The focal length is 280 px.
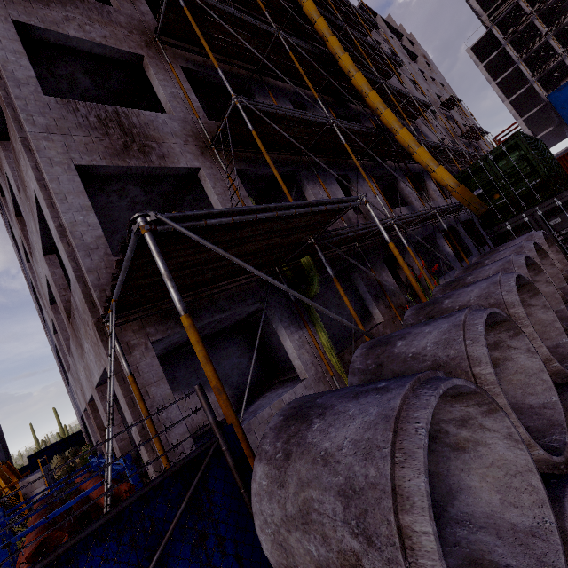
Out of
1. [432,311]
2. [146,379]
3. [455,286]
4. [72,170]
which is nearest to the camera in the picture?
[432,311]

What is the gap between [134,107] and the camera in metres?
10.1

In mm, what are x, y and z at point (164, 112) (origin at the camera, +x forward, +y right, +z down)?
(10883, -4574, -6581)

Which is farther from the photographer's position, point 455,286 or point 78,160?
point 78,160

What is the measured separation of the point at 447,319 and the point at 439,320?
93 millimetres

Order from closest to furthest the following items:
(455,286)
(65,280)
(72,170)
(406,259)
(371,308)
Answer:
(455,286)
(72,170)
(65,280)
(371,308)
(406,259)

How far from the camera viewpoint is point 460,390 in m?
1.68

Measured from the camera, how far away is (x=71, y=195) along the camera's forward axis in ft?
18.1

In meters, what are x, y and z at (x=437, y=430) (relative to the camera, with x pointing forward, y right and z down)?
(2.01, 1.08, 1.04)

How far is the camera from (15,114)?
5715 mm

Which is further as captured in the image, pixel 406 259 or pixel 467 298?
pixel 406 259

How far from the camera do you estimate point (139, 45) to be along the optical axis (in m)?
8.39

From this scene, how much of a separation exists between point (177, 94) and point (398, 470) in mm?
10338

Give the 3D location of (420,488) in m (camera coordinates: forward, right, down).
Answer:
(1.10, 0.53, 0.79)

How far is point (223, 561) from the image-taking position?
74.5 inches

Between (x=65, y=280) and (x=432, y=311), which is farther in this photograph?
(x=65, y=280)

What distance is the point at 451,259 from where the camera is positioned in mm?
15203

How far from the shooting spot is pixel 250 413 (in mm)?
11320

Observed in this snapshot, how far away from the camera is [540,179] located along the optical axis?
10086mm

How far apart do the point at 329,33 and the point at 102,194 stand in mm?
10924

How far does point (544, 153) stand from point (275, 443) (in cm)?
1615

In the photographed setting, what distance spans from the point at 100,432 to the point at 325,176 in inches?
501

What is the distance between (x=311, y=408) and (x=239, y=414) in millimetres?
11608
